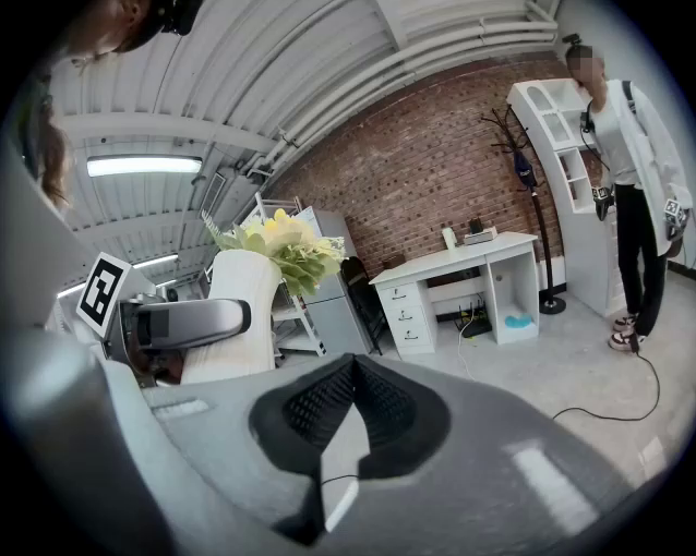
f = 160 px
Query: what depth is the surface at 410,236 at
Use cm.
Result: 161.1 cm
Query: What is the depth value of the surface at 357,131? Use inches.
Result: 59.6 in
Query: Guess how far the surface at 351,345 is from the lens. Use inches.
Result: 62.6 in
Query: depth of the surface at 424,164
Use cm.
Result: 132.9 cm
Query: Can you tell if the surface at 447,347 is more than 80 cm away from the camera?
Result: Yes
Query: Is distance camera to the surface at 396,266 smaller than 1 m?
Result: No
